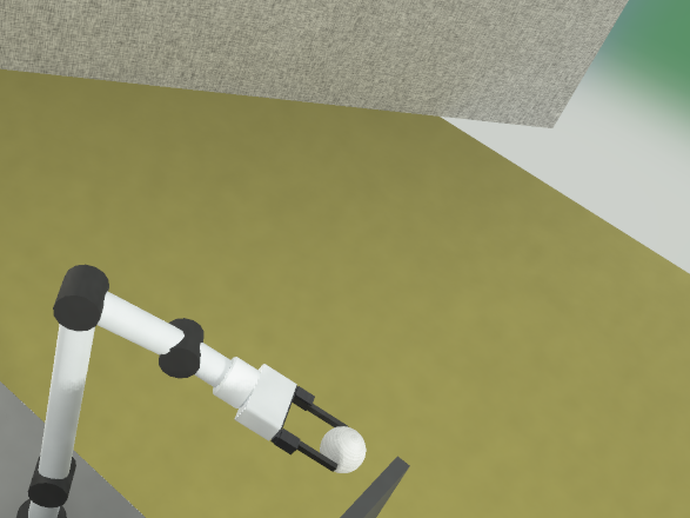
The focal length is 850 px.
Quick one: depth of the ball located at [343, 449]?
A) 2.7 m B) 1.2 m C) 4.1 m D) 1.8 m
B
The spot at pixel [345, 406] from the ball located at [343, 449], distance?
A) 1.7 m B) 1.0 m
A
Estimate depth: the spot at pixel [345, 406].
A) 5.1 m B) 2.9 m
B
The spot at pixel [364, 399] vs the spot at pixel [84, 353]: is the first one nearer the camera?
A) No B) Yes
A
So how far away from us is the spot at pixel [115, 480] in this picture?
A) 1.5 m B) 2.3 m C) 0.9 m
B
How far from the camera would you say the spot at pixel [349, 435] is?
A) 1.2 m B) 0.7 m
A
